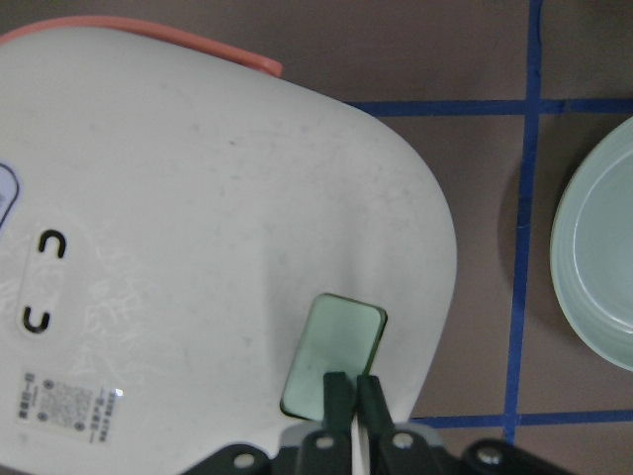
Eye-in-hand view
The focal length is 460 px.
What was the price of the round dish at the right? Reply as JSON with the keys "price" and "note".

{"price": null, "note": "The photo can't show what the dish cost."}

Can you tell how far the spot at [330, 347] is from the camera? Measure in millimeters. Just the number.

144

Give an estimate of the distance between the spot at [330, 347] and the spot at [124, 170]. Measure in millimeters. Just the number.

82

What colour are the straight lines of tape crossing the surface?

Dark blue

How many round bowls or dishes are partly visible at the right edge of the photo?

There is one round dish at the right edge.

